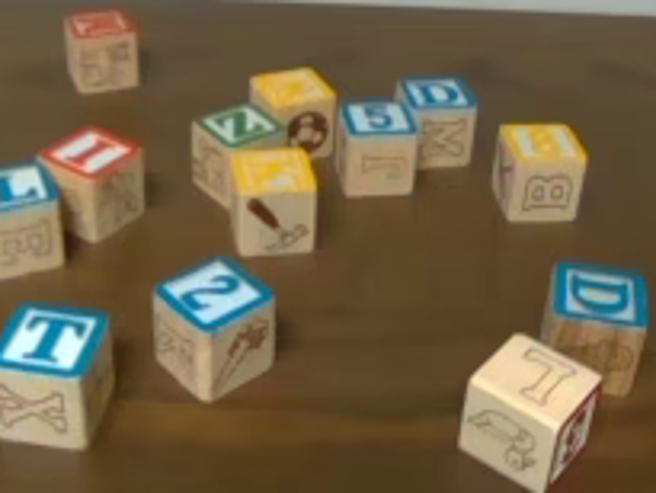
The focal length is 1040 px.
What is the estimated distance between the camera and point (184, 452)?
12.84 inches

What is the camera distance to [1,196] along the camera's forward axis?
0.376 metres

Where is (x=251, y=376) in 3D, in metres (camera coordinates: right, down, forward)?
(-0.026, 0.043, 0.352)

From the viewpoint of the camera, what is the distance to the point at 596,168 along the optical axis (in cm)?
47.8

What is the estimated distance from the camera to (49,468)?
0.318 meters

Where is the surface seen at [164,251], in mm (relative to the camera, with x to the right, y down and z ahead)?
(-64, 1, 408)

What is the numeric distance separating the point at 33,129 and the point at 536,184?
0.750 ft

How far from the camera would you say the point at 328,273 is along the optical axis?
404mm

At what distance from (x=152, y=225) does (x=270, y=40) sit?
188 mm

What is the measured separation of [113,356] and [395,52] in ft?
0.903

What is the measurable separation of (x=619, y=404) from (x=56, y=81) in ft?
1.033

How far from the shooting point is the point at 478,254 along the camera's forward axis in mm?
419

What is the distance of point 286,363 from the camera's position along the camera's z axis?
0.362m

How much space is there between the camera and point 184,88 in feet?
1.707

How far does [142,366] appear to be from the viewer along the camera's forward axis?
0.356 meters

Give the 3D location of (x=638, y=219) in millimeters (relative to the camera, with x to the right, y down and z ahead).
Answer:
(133, -12, 445)
